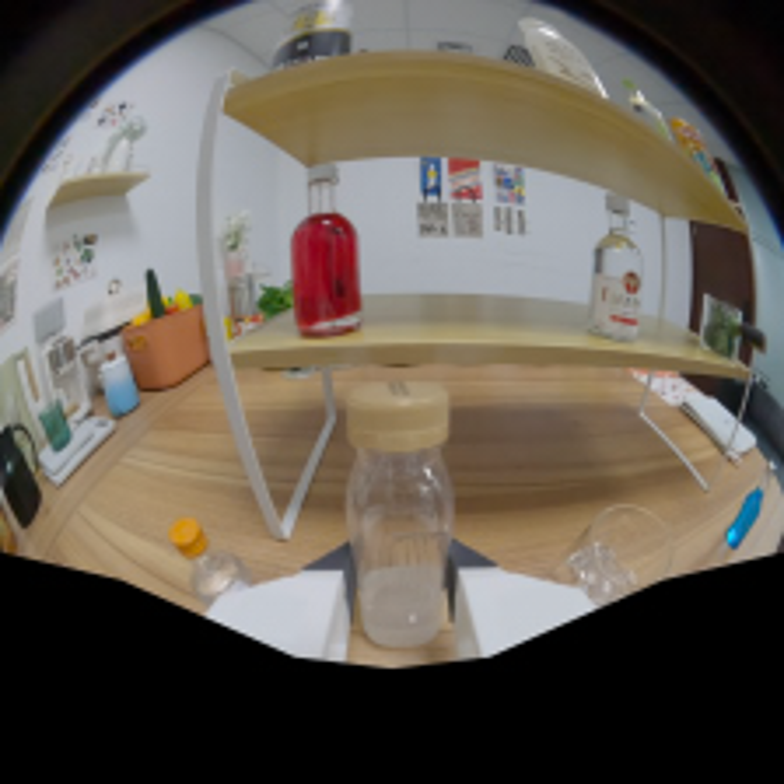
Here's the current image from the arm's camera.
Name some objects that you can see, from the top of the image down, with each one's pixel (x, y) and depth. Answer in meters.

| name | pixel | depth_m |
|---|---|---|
| red liquid bottle | [323, 250] | 0.141 |
| clear glass liquor bottle | [617, 274] | 0.134 |
| orange basket | [173, 348] | 0.502 |
| small bottle with orange cap | [215, 572] | 0.116 |

